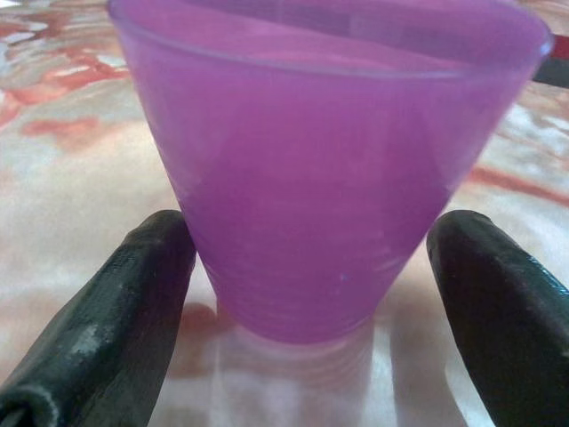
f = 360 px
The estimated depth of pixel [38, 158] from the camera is 16.8 cm.
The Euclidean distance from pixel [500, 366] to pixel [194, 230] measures 7.1 cm.
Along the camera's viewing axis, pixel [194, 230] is 8.8 cm out.
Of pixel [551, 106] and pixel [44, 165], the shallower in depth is pixel [44, 165].
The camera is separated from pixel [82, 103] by 21.1 cm.
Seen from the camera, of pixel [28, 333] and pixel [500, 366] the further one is pixel [28, 333].
